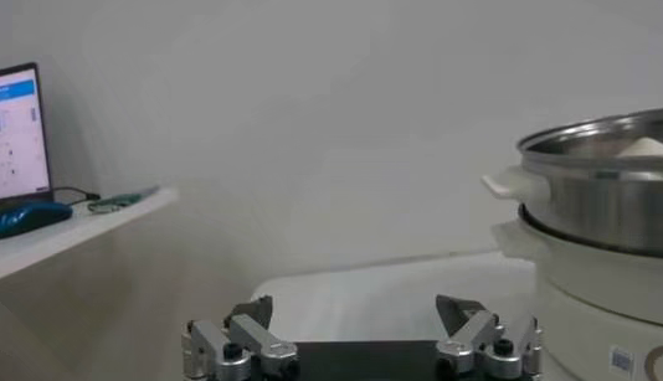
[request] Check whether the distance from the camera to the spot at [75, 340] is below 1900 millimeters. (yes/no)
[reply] Yes
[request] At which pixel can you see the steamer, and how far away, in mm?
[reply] [628, 186], 289 millimeters
